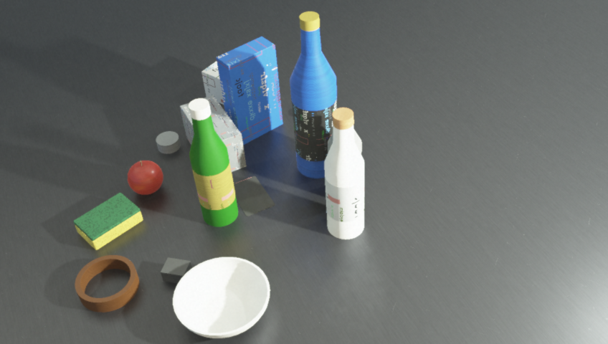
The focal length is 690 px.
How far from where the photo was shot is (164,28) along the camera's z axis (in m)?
1.64

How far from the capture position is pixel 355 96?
1390 millimetres

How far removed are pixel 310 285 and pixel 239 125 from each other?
1.192ft

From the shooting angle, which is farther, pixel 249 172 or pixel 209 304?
pixel 249 172

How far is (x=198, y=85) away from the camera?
1450 millimetres

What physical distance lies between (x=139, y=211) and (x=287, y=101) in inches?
15.87

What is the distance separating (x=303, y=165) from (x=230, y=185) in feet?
0.53

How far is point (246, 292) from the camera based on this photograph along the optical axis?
1.03m

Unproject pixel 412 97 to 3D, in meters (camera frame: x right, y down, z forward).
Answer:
(0.218, -0.149, 1.375)

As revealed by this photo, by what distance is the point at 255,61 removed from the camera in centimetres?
120.7

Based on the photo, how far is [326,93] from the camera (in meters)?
1.10

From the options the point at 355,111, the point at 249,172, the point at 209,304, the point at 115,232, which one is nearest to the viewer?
the point at 209,304

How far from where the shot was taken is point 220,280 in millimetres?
1043

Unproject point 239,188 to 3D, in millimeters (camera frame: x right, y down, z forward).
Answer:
(-114, 28, 1207)

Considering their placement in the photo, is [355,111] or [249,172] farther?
[355,111]

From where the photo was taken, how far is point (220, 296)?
103.0 cm

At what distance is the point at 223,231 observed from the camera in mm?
1133

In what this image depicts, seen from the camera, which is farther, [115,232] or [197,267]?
[115,232]

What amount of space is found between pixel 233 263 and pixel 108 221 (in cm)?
23.7

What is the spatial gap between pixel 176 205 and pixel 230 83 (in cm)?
23.2

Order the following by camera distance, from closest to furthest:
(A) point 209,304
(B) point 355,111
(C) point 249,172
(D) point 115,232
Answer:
(A) point 209,304
(D) point 115,232
(C) point 249,172
(B) point 355,111

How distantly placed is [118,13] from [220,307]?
0.97 meters

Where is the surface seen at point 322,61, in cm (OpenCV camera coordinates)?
(2.9, -17.5, 108.2)
